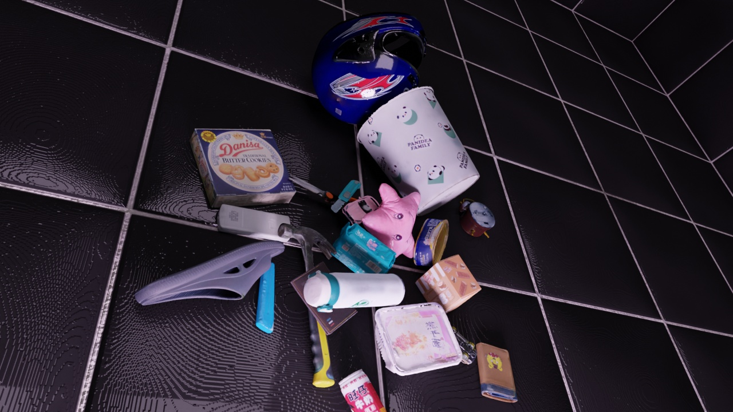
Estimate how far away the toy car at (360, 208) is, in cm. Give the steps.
Opposite edges: (347, 218), (373, 197)
True size parallel to the image plane ~ 7.6 cm
Size in the image = sqrt((373 - 347)**2 + (218 - 197)**2) = 33 px
Focal length ~ 530 px
Depth = focal length * true size / size in the image = 530 * 7.6 / 33 = 122.1 cm
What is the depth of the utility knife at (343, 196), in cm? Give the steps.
Opposite edges: (358, 181), (332, 211)
True size parallel to the image plane ~ 9.1 cm
Size in the image = sqrt((358 - 332)**2 + (211 - 181)**2) = 40 px
Depth = focal length * true size / size in the image = 530 * 9.1 / 40 = 120.6 cm
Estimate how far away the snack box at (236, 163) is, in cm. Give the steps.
Opposite edges: (193, 131), (290, 199)
True size parallel to the image plane ~ 25.6 cm
Size in the image = sqrt((290 - 193)**2 + (199 - 131)**2) = 118 px
Depth = focal length * true size / size in the image = 530 * 25.6 / 118 = 115.0 cm
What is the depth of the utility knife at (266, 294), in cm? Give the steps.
Opposite edges: (271, 263), (267, 333)
True size parallel to the image plane ~ 13.5 cm
Size in the image = sqrt((271 - 267)**2 + (333 - 263)**2) = 70 px
Depth = focal length * true size / size in the image = 530 * 13.5 / 70 = 102.2 cm
